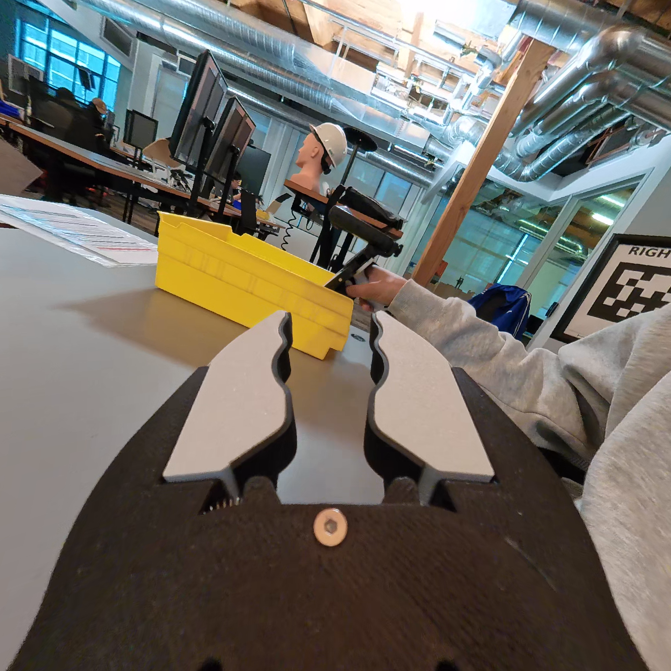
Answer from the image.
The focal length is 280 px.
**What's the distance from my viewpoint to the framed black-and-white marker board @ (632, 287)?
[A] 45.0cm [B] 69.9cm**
B

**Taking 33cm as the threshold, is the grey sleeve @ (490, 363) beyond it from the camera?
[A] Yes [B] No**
A

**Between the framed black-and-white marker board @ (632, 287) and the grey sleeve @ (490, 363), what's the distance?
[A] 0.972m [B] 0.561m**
B

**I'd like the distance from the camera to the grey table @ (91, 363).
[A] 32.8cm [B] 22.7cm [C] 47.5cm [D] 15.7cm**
B

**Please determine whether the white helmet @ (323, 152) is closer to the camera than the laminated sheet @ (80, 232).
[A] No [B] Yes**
A

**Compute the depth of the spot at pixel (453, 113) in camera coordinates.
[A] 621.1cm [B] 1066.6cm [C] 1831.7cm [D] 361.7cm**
D

